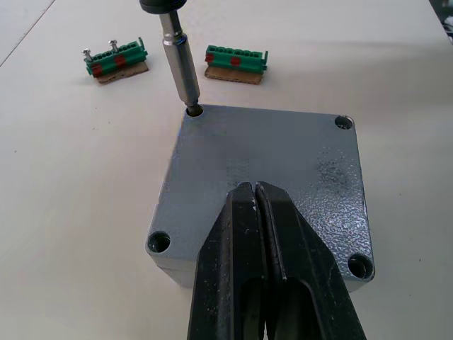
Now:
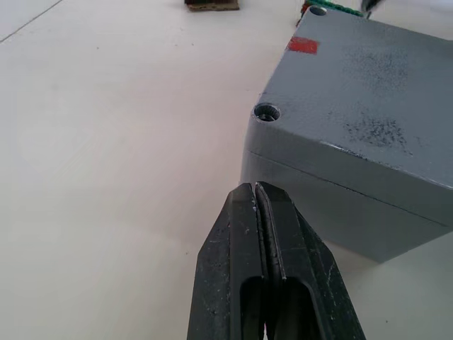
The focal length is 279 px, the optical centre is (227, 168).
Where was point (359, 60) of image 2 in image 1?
[239, 129]
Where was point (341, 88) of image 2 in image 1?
[223, 167]
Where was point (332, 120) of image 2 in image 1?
[216, 205]
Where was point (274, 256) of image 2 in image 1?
on the gripper
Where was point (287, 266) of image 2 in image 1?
on the gripper
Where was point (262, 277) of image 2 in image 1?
on the gripper
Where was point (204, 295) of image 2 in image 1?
on the gripper
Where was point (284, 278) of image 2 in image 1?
on the gripper
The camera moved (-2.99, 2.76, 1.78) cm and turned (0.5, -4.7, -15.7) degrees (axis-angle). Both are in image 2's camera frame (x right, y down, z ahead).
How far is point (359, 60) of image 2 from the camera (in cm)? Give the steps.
Match in image 1: (239, 129)
Lens distortion: small
Without the rotation = (239, 129) rotated by (-0.5, 4.7, 15.7) degrees = (272, 139)
Shift in x = 272 - 359 = -87 px
Pixels from centre = 272 - 227 = 45 px
Depth = (focal length * move right - pixels from centre * move ahead) / shift = (279 * (-2.99) - 45 * 1.78) / (-87) = (-834.21 - 80.1) / (-87) = -914.31 / (-87) = 10.5 cm
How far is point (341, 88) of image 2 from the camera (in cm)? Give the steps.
Match in image 1: (223, 167)
Lens distortion: small
Without the rotation = (223, 167) rotated by (-0.5, 4.7, 15.7) degrees = (246, 171)
Shift in x = 246 - 341 = -95 px
Pixels from centre = 246 - 227 = 19 px
Depth = (focal length * move right - pixels from centre * move ahead) / shift = (279 * (-2.99) - 19 * 1.78) / (-95) = (-834.21 - 33.82) / (-95) = -868.03 / (-95) = 9.1 cm
